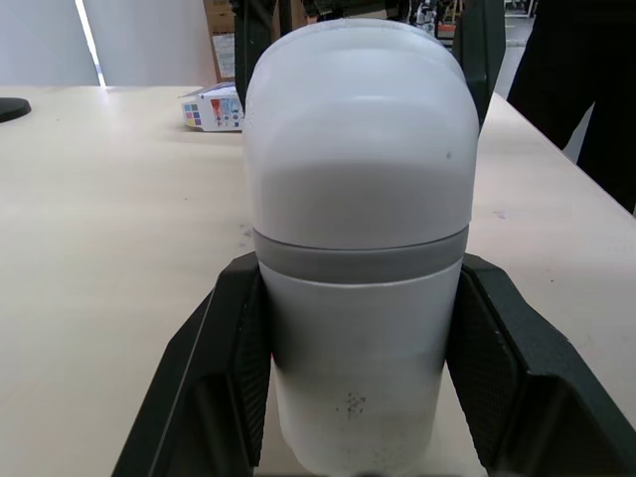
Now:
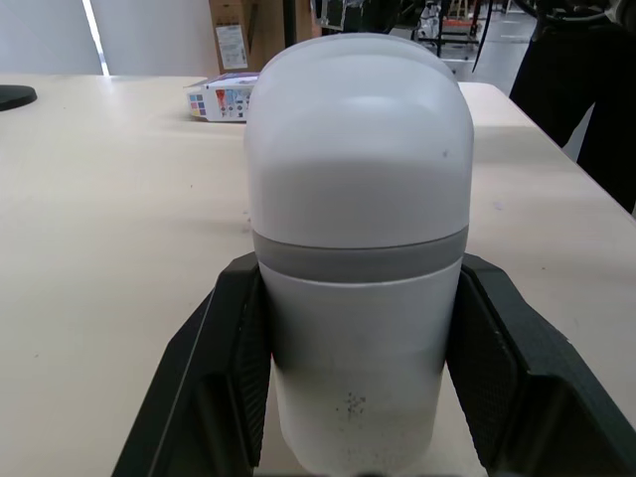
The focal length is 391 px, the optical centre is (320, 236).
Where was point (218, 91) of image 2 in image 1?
[213, 101]
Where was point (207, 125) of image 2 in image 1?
[202, 136]
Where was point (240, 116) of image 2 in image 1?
[236, 126]
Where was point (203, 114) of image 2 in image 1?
[198, 124]
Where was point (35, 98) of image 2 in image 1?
[29, 111]
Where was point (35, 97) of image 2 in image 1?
[29, 110]
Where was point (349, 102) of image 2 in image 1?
moved
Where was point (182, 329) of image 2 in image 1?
on the gripper
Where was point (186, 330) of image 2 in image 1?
on the gripper
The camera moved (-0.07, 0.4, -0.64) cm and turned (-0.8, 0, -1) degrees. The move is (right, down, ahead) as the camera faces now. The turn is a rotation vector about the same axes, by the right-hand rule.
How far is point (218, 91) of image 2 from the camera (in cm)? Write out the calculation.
Same point in image 1: (213, 101)
Lens distortion: small
Corrected for the turn = (213, 101) rotated by (0.8, 0, 1) degrees = (215, 93)
Parallax in x = 215 - 218 = -3 px, too small to triangulate
Depth ≈ 37.5 cm
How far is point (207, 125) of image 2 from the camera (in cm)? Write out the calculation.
Same point in image 1: (202, 136)
Lens distortion: small
Corrected for the turn = (202, 136) rotated by (0.8, 0, 1) degrees = (203, 128)
Parallax in x = 203 - 207 = -4 px, too small to triangulate
Depth ≈ 39.9 cm
